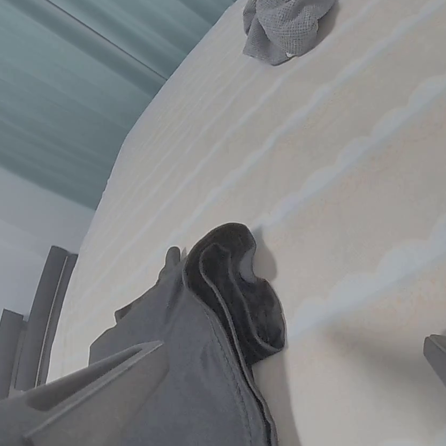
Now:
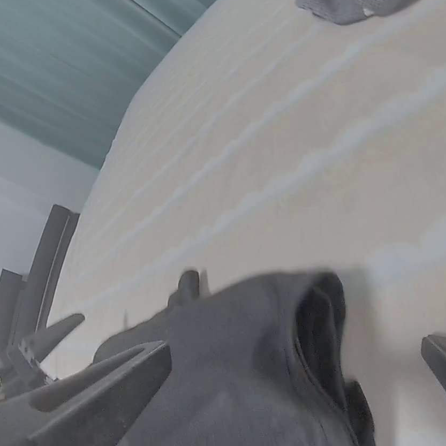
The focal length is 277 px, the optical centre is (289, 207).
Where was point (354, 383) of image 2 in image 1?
[265, 280]
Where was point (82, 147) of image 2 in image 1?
[78, 189]
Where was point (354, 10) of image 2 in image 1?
[280, 54]
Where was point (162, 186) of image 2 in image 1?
[154, 202]
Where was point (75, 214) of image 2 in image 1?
[73, 255]
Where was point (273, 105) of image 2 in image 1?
[229, 129]
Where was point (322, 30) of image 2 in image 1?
[263, 71]
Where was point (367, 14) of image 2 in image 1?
[289, 56]
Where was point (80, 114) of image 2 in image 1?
[75, 157]
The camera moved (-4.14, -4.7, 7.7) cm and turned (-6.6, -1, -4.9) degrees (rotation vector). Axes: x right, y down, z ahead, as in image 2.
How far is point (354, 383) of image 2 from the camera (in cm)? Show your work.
In image 1: (265, 280)
Lens distortion: too large to triangulate
Estimated depth ≈ 10.0 cm
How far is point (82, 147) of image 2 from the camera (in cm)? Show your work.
In image 1: (78, 189)
Lens distortion: too large to triangulate
Estimated depth ≈ 197.8 cm
